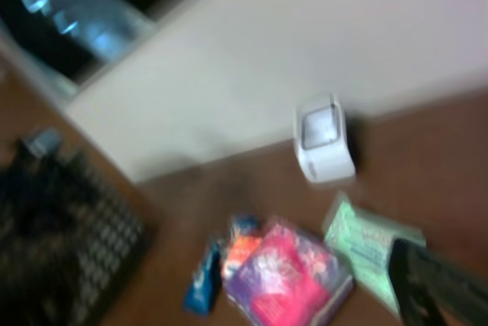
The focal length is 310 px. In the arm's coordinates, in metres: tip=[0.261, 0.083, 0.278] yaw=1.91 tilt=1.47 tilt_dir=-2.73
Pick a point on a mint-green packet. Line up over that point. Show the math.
Mint-green packet: at (360, 234)
Where the gripper would land: below the image
Offset right in the image ≈ 0.017 m
Offset up in the image ≈ 0.198 m
Image right, in the arm's axes = (cos(yaw), sin(yaw)) = (cos(1.91), sin(1.91)) = (-0.333, 0.943)
Image up, in the arm's axes = (-sin(yaw), cos(yaw)) = (-0.943, -0.333)
Move = offset right × image right + offset up × image up = 0.017 × (-0.333, 0.943) + 0.198 × (-0.943, -0.333) = (-0.192, -0.050) m
Target = tip + move = (0.261, 0.083) + (-0.192, -0.050) = (0.069, 0.033) m
Distance to move = √((-0.192)² + (-0.050)²) = 0.198 m
Lined up already (within 0.02 m)? 0.198 ≥ 0.02, so no
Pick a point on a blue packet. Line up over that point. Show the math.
Blue packet: at (199, 298)
Where the gripper would land: below the image
Offset right in the image ≈ -0.246 m
Offset up in the image ≈ 0.225 m
Image right, in the arm's axes = (cos(yaw), sin(yaw)) = (cos(1.91), sin(1.91)) = (-0.333, 0.943)
Image up, in the arm's axes = (-sin(yaw), cos(yaw)) = (-0.943, -0.333)
Move = offset right × image right + offset up × image up = -0.246 × (-0.333, 0.943) + 0.225 × (-0.943, -0.333) = (-0.130, -0.307) m
Target = tip + move = (0.261, 0.083) + (-0.130, -0.307) = (0.131, -0.224) m
Distance to move = √((-0.130)² + (-0.307)²) = 0.333 m
Lined up already (within 0.02 m)? 0.333 ≥ 0.02, so no
